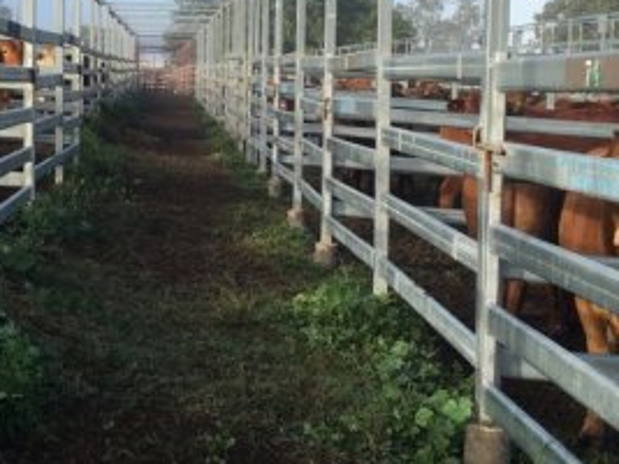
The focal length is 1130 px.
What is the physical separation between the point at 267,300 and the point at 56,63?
6.23 metres

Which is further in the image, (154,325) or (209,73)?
(209,73)

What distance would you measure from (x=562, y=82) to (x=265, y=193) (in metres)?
9.62

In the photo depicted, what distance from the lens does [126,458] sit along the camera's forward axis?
4.07m

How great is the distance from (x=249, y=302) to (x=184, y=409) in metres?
2.11

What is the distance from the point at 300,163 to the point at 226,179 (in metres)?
4.83

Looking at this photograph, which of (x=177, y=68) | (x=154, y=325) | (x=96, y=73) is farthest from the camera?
(x=177, y=68)

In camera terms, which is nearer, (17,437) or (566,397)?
(17,437)

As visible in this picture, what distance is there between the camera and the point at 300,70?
10154mm

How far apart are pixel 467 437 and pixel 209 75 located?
2701 cm

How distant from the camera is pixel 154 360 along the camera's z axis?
5374 mm

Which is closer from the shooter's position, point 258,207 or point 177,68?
point 258,207

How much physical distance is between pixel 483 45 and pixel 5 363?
2224mm

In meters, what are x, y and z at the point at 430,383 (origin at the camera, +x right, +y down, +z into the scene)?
(0.51, 0.65, 5.04)

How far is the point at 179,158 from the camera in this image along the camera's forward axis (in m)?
18.2

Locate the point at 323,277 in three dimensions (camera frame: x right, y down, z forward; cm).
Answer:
(9, 30, 780)

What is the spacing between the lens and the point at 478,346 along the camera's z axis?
4332 mm

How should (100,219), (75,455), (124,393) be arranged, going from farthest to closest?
(100,219) → (124,393) → (75,455)

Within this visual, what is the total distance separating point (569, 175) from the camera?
3.42 meters

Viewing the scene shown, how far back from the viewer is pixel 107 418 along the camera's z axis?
14.6ft

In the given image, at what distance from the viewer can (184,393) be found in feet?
15.9

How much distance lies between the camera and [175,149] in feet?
67.6

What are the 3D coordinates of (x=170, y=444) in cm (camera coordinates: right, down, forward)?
(-52, 79, 424)
